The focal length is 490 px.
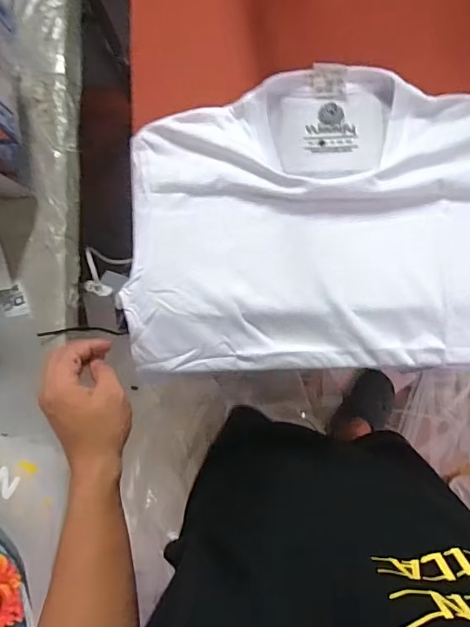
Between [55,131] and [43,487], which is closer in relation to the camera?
[43,487]

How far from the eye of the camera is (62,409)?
44.3 cm

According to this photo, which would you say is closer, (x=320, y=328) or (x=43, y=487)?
(x=320, y=328)

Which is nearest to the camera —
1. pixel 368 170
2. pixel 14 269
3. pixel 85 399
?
pixel 85 399

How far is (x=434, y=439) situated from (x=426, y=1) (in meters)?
1.051

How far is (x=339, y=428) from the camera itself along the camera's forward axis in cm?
124.8

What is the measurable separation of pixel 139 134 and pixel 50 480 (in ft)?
1.276

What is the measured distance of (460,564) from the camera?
0.882ft

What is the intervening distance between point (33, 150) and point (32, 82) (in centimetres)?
8.8

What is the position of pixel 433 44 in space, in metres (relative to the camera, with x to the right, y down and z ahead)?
(0.203, -0.267, 0.506)

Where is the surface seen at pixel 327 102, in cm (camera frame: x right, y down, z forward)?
(9.5, -20.6, 50.0)

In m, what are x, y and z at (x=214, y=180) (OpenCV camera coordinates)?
(-0.017, -0.128, 0.500)

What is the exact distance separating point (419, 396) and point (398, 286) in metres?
0.899

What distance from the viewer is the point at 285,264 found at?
487 mm

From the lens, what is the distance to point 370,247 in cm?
47.9

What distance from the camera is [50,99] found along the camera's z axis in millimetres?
679

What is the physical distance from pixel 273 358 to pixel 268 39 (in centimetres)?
33.0

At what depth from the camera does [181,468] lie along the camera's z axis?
771 mm

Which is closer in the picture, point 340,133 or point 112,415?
point 112,415

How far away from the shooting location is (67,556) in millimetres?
407

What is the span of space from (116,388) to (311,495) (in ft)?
1.168

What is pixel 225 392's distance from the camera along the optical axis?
1287 mm

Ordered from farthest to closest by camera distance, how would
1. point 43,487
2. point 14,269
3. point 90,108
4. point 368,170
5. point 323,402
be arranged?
point 323,402, point 90,108, point 14,269, point 43,487, point 368,170
